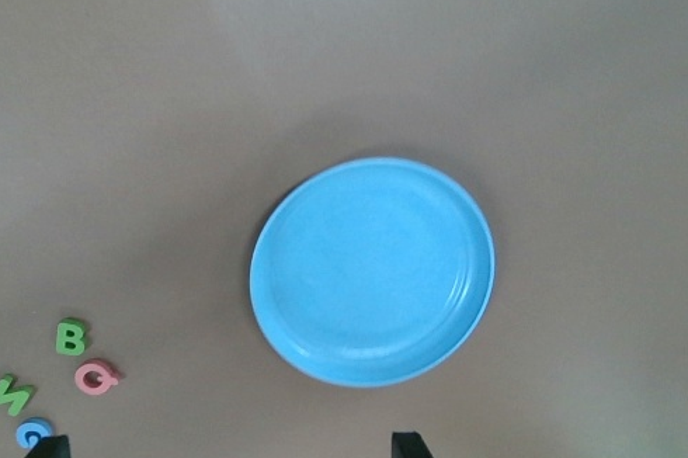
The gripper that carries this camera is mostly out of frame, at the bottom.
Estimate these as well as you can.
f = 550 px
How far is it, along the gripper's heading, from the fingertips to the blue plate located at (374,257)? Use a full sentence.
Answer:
Projected onto the approach axis, the distance from the fingertips to the blue plate comes to 29.3 cm.
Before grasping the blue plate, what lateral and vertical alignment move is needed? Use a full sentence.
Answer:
The in-plane displacement between the gripper axis and the blue plate amounts to 10.3 cm to the right and 1.6 cm up.
